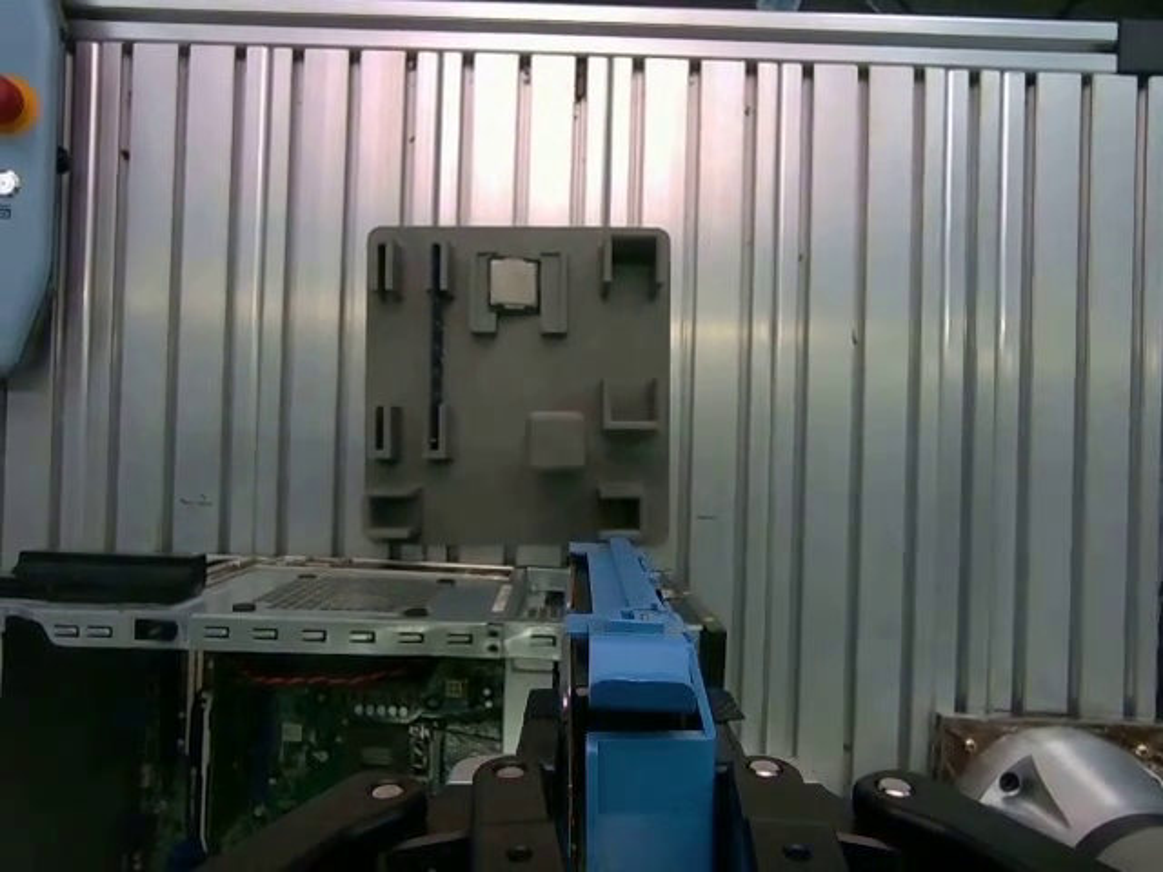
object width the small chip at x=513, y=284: 3cm
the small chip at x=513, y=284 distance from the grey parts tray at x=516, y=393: 7cm
